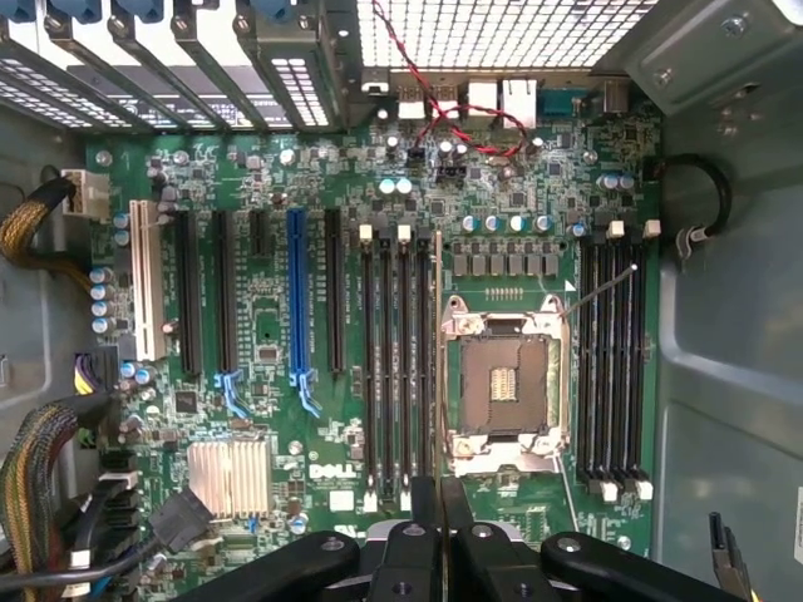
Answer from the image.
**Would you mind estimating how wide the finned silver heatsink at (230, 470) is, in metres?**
0.045 metres.

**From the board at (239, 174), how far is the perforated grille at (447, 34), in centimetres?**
13.7 centimetres.

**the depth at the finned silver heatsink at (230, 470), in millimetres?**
279 millimetres.

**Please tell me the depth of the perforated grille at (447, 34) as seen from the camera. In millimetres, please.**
203 millimetres.

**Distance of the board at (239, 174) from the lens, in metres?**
0.275 metres.

